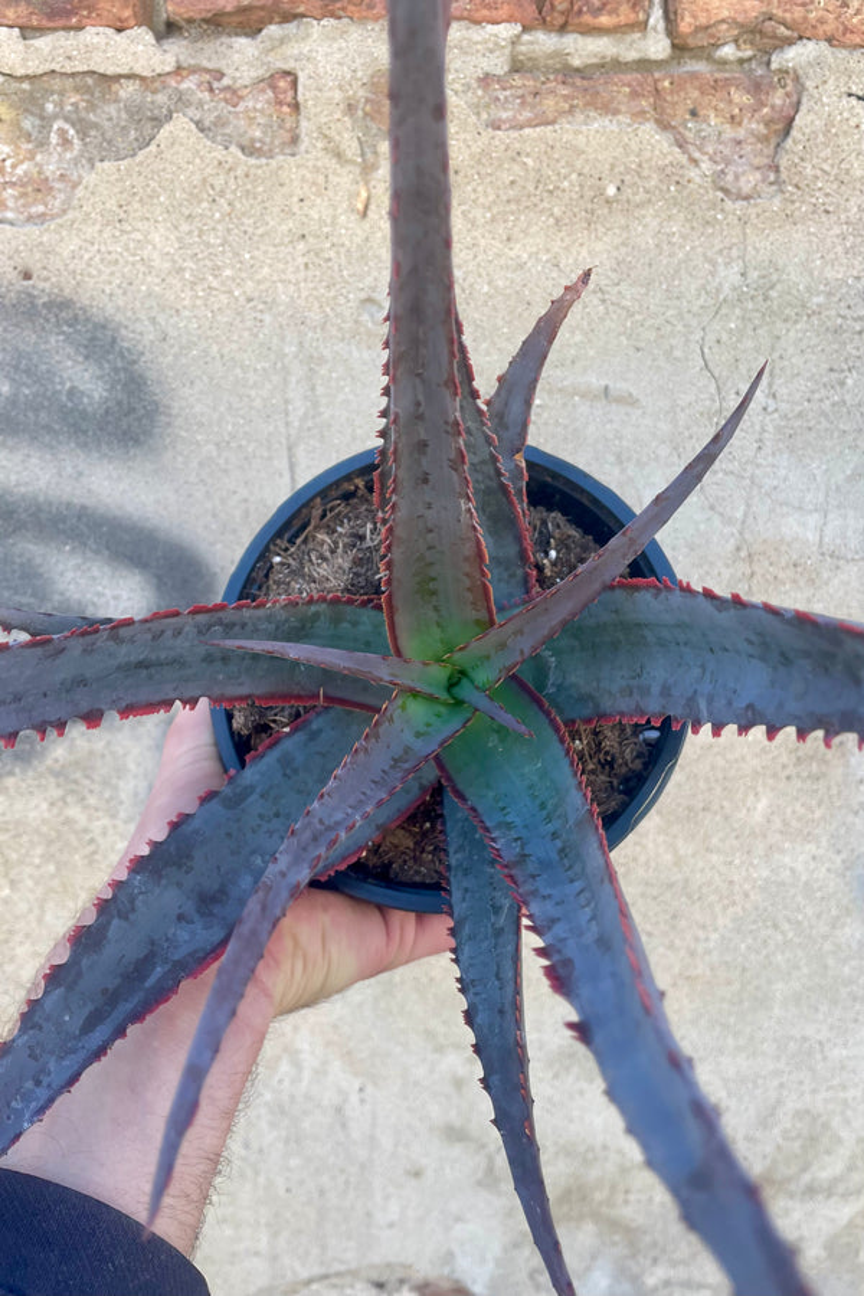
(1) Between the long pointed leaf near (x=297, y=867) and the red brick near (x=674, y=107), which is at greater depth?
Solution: That would be the red brick.
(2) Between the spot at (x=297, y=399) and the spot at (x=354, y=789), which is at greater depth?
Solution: That would be the spot at (x=297, y=399).
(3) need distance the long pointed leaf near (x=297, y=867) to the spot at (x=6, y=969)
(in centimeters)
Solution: My estimate is 38.3 cm.
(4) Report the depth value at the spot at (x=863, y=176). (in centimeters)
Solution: It's about 66.2 cm away.
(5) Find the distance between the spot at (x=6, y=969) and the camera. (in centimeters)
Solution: It's roughly 67.5 cm from the lens.
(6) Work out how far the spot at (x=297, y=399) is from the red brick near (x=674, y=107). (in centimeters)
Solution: Close to 23.9 cm.
